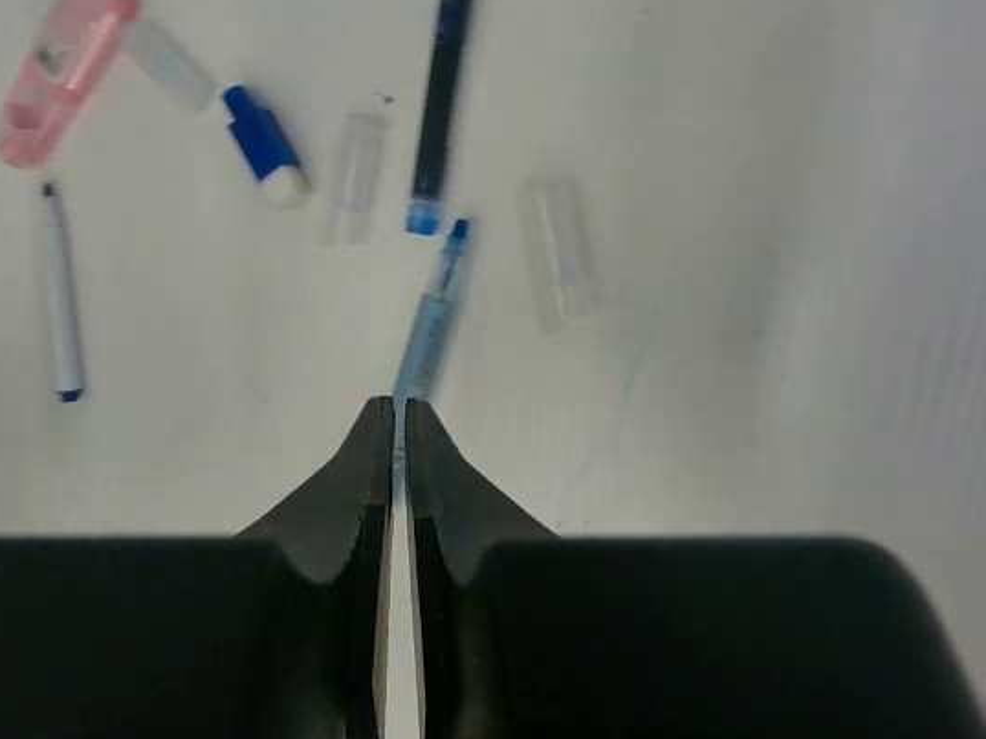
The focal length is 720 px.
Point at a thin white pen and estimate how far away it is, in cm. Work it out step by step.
Pixel: (61, 316)
Opposite edges: (54, 179), (71, 402)
Size in the image = √((71 − 54)² + (402 − 179)²) = 224 px
Physical size ≈ 9.0 cm
Depth = focal length × physical size ÷ size in the image = 720 × 9.0 ÷ 224 = 28.9 cm
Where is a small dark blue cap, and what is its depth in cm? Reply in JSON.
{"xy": [262, 142], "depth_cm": 23.5}
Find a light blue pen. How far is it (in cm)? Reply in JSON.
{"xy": [431, 321], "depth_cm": 22.3}
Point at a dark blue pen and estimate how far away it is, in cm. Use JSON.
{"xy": [442, 77], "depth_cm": 21.3}
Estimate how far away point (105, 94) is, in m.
0.269
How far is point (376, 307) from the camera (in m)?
0.238
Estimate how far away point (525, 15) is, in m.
0.206
